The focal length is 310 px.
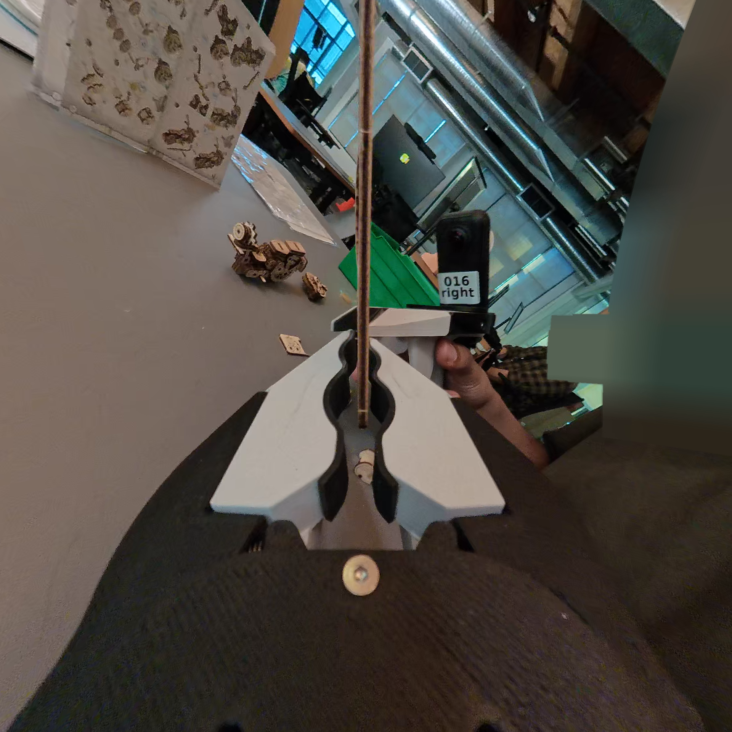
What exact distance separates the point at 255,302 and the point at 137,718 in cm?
28.9

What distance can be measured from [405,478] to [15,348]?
171 mm

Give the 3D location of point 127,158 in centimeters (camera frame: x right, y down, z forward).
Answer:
(-21.7, -18.9, 28.0)

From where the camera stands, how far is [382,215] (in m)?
3.343

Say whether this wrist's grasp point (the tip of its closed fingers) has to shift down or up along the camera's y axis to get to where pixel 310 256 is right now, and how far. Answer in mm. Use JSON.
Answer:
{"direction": "up", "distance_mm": 168}

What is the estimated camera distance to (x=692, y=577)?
0.606ft

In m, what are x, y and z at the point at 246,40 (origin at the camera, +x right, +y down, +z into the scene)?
(-0.123, -0.336, 0.317)

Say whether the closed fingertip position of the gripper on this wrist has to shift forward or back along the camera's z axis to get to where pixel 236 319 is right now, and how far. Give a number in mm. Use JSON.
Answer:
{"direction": "forward", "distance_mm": 105}

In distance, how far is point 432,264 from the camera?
1802 millimetres

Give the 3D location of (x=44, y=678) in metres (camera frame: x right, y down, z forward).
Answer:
(-0.090, 0.088, 0.086)

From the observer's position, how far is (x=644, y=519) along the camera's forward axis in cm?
22.4

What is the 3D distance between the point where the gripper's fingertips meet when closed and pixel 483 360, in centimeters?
195.8

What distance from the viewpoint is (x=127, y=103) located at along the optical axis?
26.9 cm

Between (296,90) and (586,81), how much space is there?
3198 mm

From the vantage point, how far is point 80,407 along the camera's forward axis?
0.440 feet

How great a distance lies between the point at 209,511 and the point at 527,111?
5.508m

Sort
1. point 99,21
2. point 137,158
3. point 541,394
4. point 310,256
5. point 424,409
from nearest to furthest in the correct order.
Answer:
point 424,409 → point 99,21 → point 137,158 → point 310,256 → point 541,394

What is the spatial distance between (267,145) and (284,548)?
368.5 centimetres

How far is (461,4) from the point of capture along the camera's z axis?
380.8 cm

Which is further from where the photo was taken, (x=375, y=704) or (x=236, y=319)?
(x=236, y=319)

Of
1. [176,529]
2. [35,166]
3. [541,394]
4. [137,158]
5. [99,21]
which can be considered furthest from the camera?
[541,394]

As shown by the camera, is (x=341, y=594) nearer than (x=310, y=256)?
Yes

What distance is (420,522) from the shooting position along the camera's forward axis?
0.230 ft

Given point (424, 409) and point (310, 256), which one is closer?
point (424, 409)

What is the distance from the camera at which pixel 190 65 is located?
0.294m

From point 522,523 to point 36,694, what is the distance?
0.080 meters

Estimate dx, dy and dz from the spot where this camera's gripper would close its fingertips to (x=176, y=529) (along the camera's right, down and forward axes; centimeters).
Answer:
(-3.7, 4.6, -9.2)
